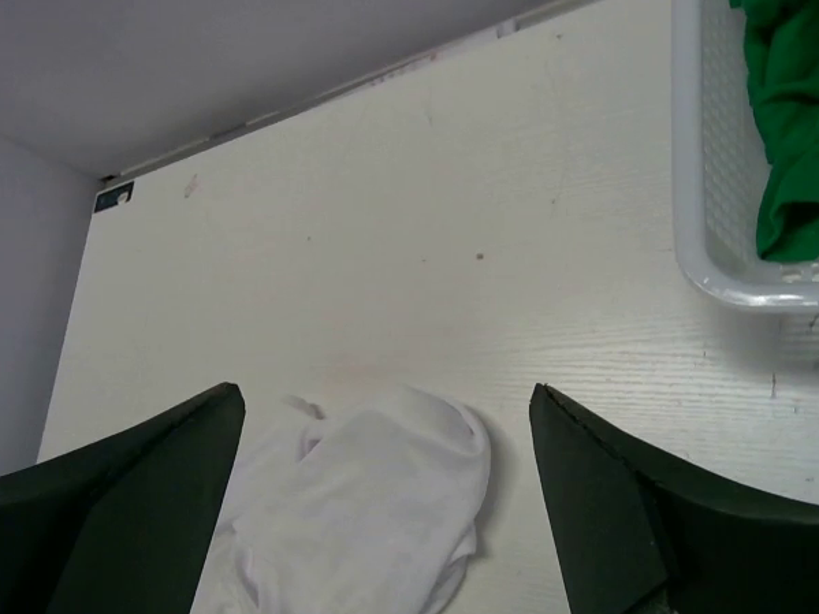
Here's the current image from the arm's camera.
What is the remaining forward travel for the fingers to reach the cloth near (343, 546) (m)? Roughly is fine.
Answer:
Around 0.06 m forward.
The cloth near (343, 546) is on the left or the right of the end effector?
Answer:
For the cloth near (343, 546), it's left.
